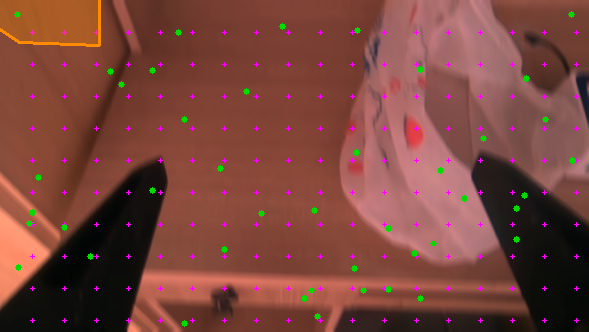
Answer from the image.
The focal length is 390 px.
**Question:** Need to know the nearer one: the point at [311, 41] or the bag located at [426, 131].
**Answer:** The bag located at [426, 131], I think.

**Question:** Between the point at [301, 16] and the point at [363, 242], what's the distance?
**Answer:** approx 0.367 m

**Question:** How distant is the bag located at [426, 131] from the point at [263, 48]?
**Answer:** 0.303 m or so.

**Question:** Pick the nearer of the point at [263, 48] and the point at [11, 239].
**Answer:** The point at [11, 239] is closer to the camera.

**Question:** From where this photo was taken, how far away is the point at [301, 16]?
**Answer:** About 0.599 m.

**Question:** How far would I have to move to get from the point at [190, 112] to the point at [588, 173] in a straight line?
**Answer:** approx 0.444 m

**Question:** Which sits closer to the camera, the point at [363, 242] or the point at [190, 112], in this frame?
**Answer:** Pretty sure it's the point at [363, 242].

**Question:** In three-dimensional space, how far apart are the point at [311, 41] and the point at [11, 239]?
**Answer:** Around 0.434 m, point to point.

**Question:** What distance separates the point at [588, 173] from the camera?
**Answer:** I'd estimate 0.436 m.

